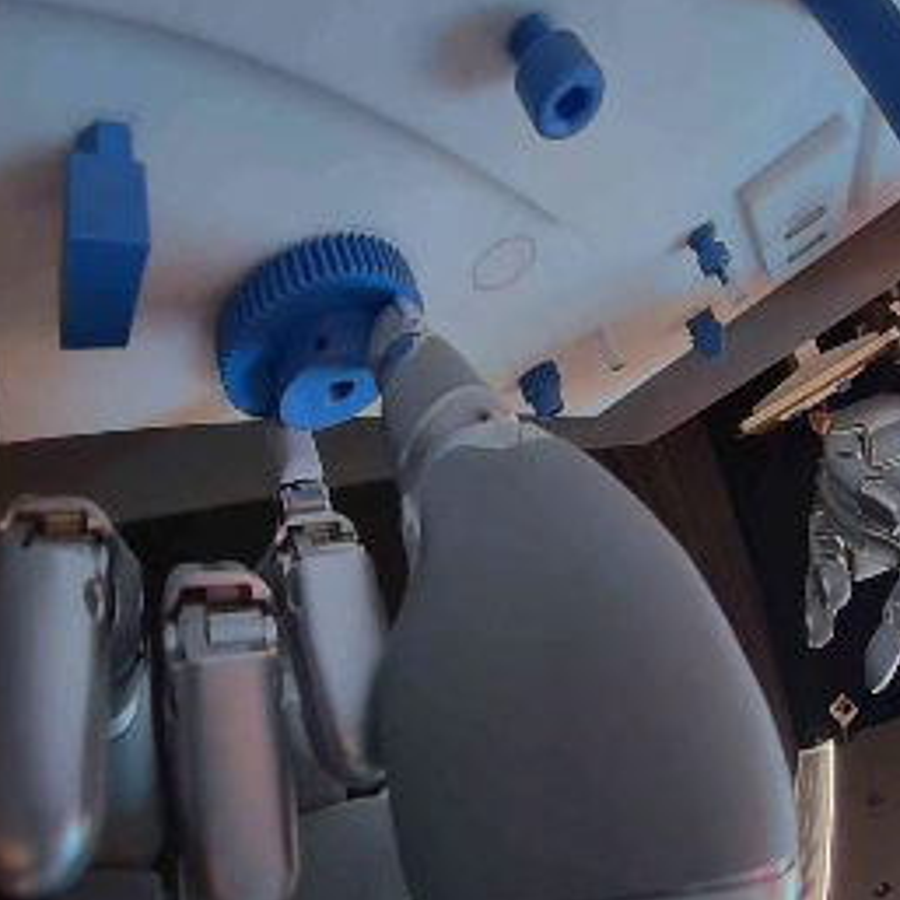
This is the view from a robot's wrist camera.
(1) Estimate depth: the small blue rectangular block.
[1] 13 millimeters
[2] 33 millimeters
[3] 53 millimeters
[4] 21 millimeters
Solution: 3
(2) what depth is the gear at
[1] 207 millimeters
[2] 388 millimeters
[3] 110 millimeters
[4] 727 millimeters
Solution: 3
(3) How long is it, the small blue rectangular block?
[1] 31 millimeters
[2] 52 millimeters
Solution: 1
